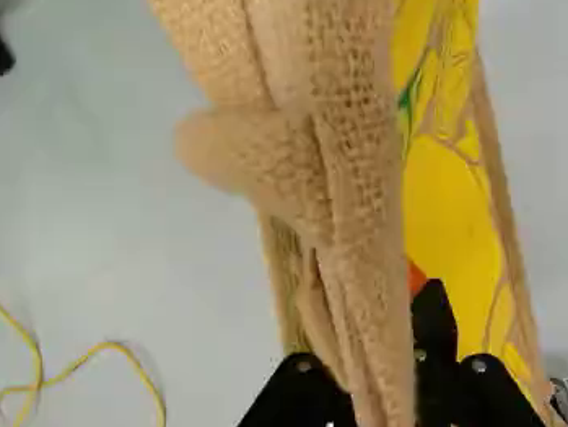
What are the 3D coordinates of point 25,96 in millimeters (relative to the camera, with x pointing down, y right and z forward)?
(-275, -584, 1081)

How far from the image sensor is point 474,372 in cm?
11.3

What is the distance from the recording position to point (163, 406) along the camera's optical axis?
1137 mm

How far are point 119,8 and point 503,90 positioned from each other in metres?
0.835

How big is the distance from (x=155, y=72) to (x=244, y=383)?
758 millimetres

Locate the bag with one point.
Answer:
(344, 39)

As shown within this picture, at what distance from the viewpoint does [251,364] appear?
1.013m

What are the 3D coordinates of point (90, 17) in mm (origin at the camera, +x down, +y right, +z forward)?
(-433, -410, 975)

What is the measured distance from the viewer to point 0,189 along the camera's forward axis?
116.7 centimetres

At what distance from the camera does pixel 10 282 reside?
1.223 m

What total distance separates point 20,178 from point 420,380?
48.28 inches

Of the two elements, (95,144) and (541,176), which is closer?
(541,176)

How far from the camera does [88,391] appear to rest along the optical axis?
1216mm

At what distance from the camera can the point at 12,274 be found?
47.83 inches

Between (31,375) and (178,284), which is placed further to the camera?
(31,375)

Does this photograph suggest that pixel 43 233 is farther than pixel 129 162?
Yes

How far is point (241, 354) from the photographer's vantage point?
101.7 centimetres

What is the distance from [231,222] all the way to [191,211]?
10.1 cm
